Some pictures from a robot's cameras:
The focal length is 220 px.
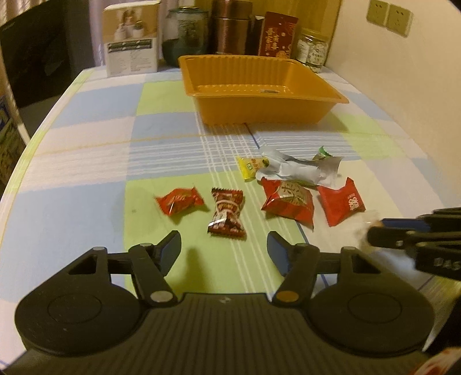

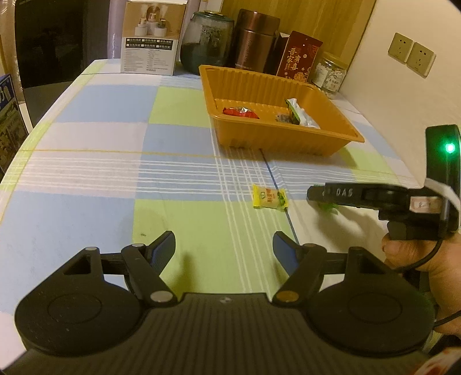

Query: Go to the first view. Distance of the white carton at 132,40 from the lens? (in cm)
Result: 38.1 cm
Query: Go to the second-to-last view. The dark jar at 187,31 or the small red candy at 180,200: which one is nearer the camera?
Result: The small red candy
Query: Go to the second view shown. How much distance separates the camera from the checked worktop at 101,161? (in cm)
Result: 23.8 cm
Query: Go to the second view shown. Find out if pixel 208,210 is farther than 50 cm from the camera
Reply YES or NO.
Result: NO
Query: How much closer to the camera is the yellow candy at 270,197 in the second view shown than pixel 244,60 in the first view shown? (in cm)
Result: 15.3 cm
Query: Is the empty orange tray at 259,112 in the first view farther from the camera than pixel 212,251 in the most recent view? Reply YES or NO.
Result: YES
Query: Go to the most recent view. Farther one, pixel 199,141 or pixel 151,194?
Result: Pixel 199,141
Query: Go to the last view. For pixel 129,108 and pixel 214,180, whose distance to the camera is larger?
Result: Pixel 129,108
